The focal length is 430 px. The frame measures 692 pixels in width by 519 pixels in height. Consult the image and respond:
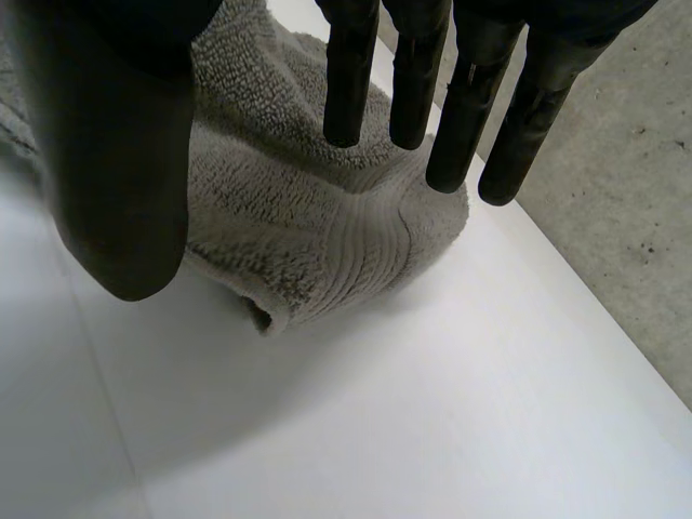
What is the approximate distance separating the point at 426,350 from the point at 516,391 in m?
0.069

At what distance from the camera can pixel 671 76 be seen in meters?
0.456

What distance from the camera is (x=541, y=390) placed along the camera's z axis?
0.273m

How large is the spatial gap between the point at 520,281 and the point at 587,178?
230 millimetres

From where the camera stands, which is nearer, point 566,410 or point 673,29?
point 566,410

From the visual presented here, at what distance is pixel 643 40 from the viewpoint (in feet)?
1.540

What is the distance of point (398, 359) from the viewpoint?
0.221 m

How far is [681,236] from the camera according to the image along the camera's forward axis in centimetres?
46.0

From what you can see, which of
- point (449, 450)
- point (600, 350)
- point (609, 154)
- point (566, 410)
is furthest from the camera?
point (609, 154)

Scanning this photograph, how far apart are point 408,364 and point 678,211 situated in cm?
42.2

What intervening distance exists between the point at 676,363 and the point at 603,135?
27.2cm

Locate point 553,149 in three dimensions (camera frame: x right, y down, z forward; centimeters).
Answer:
(26.6, -13.4, 53.5)

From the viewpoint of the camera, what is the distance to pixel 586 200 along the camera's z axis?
51.5 centimetres

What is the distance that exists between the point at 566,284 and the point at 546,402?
0.232 meters

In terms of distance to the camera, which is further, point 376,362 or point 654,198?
point 654,198

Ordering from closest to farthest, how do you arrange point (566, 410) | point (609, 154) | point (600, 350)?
point (566, 410)
point (600, 350)
point (609, 154)

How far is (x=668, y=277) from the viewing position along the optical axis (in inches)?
18.49

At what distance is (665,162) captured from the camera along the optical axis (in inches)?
18.28

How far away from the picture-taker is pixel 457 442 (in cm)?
21.0

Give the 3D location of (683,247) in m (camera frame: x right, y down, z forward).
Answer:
(0.372, -0.010, 0.460)

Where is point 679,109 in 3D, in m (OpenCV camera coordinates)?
(0.363, -0.157, 0.454)

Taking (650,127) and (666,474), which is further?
(650,127)

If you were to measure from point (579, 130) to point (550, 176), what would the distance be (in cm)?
6.2
